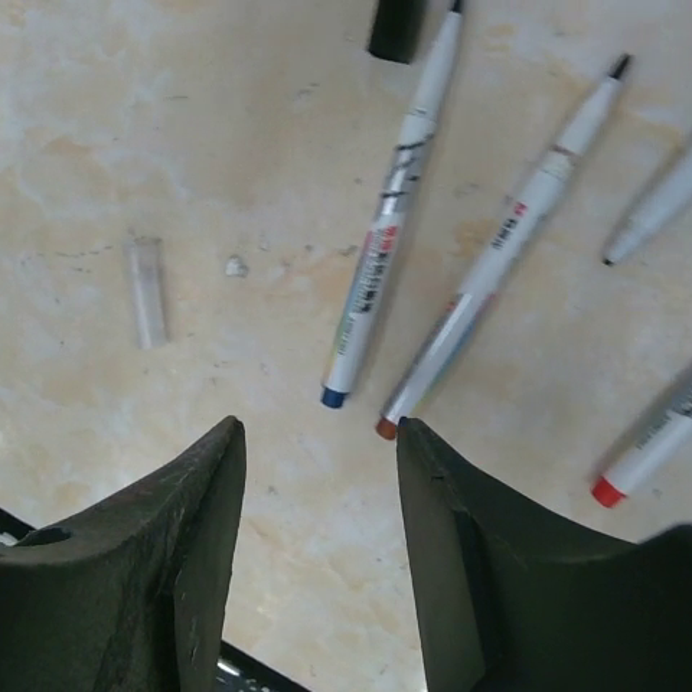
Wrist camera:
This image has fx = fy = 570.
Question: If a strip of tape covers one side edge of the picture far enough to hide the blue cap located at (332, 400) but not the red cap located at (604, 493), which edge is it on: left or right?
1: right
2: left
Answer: 2

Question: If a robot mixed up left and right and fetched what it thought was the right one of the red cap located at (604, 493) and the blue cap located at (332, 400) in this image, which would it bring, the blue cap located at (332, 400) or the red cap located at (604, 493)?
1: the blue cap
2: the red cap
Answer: 1

